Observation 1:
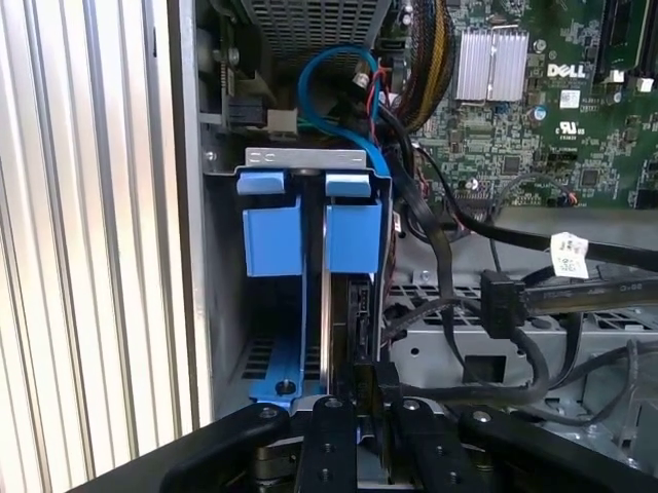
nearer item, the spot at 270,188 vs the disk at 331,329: spot at 270,188
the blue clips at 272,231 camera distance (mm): 154
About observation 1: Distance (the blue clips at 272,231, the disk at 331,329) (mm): 48
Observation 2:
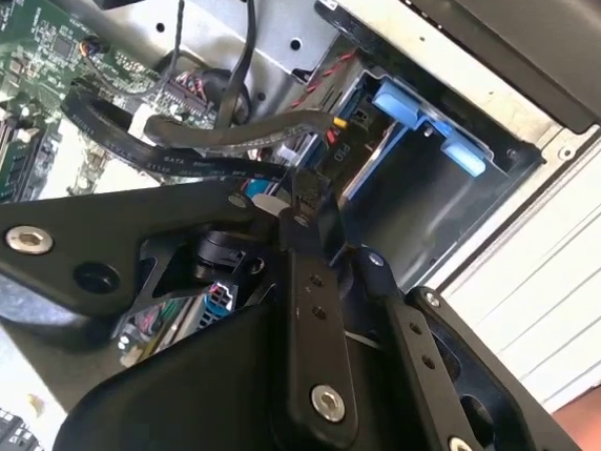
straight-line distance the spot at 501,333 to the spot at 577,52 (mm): 315
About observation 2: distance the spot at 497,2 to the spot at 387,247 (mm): 132
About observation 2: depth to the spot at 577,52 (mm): 121
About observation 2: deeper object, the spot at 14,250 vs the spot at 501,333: spot at 501,333
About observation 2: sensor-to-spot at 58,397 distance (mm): 62
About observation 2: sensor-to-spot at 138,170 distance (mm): 310
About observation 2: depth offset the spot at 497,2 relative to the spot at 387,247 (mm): -108
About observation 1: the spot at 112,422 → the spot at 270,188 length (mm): 313
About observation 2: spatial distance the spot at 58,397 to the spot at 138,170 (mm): 270
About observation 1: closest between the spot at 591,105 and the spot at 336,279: spot at 336,279
